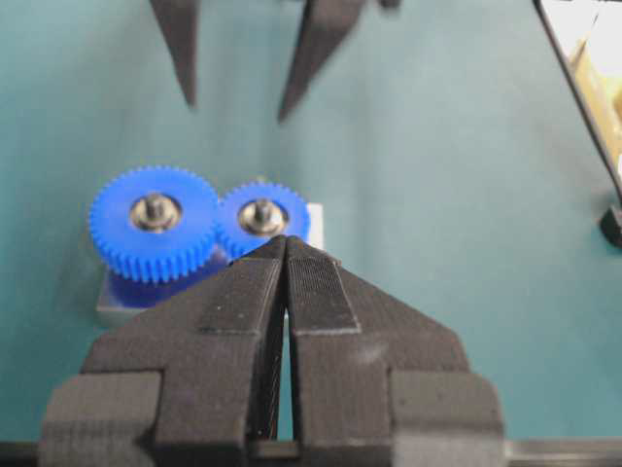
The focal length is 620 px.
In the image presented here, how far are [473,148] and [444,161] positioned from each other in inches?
1.24

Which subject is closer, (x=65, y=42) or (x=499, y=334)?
(x=499, y=334)

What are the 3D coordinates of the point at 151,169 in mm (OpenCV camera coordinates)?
(-93, -38, 388)

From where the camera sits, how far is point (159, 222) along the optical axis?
359 mm

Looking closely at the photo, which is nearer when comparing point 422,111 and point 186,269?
point 186,269

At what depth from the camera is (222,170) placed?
45.3 centimetres

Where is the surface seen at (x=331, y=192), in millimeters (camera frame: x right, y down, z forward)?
(23, -27, 449)

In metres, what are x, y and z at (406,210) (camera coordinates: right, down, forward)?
(0.077, -0.014, 0.444)

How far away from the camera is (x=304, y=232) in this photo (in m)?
0.371

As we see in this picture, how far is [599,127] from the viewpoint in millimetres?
518

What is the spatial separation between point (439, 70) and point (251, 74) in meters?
0.169

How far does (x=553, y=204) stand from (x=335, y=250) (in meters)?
0.173

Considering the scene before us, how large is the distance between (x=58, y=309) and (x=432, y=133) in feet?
1.013

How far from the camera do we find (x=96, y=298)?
0.378 m

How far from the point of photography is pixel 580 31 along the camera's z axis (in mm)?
608

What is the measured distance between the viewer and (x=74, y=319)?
1.207 ft

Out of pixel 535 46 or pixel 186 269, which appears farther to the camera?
pixel 535 46

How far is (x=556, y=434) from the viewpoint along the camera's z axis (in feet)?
1.141

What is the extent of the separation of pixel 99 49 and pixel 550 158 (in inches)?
15.22

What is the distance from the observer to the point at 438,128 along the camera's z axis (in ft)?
1.647

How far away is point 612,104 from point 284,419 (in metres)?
0.410
